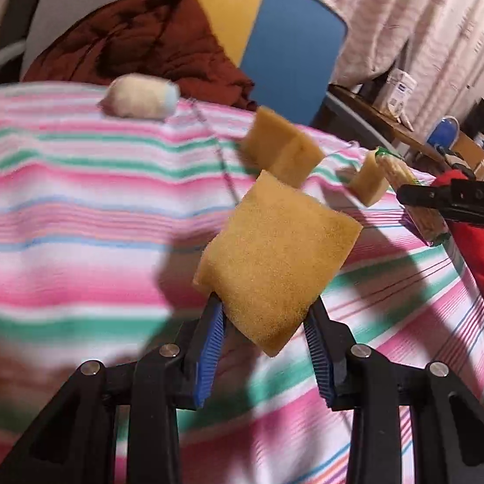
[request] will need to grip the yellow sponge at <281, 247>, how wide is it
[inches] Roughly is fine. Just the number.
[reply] 2
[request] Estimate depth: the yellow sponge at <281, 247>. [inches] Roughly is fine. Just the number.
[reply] 5
